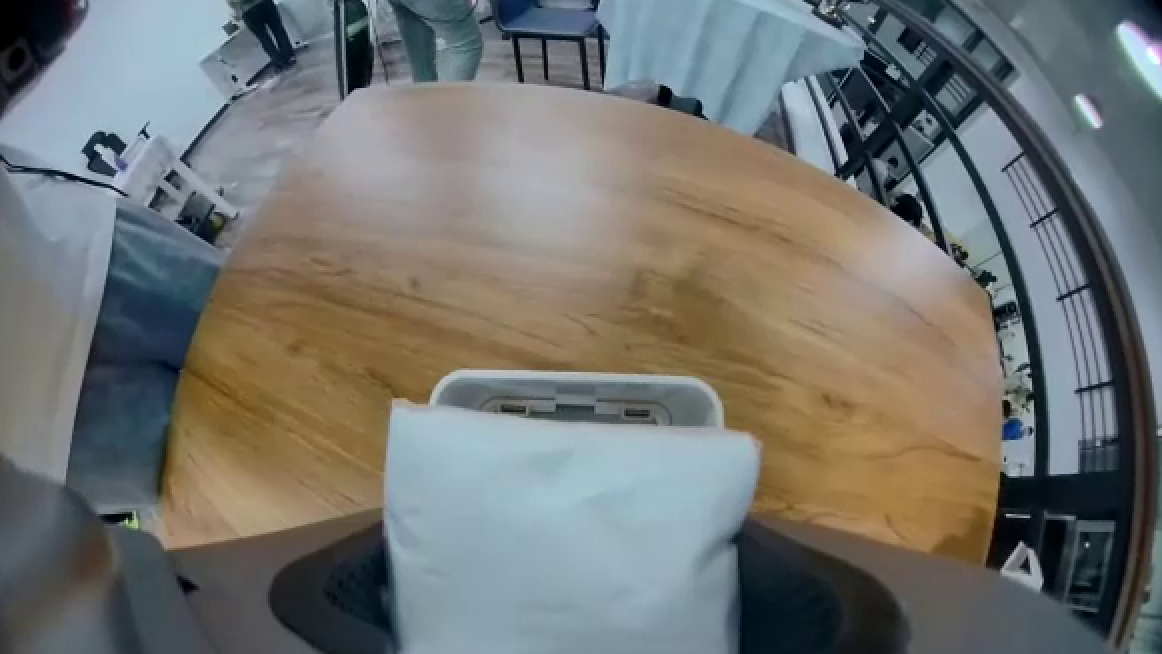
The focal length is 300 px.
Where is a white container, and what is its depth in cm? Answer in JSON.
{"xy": [573, 393], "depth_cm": 12.0}
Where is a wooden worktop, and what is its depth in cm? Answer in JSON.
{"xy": [599, 223], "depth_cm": 22.5}
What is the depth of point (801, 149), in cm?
116.3
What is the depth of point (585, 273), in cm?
21.5
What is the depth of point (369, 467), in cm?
18.6
